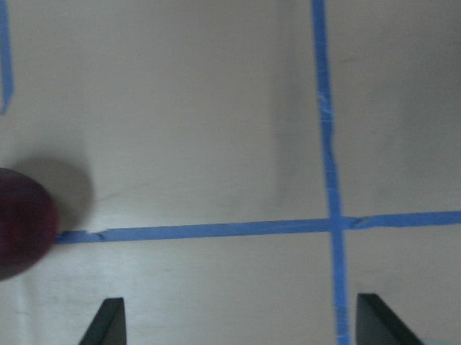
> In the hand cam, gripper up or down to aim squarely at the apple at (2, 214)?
up
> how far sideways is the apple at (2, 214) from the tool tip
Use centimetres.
left by 14.9 cm
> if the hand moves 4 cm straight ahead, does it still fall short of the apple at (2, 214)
yes
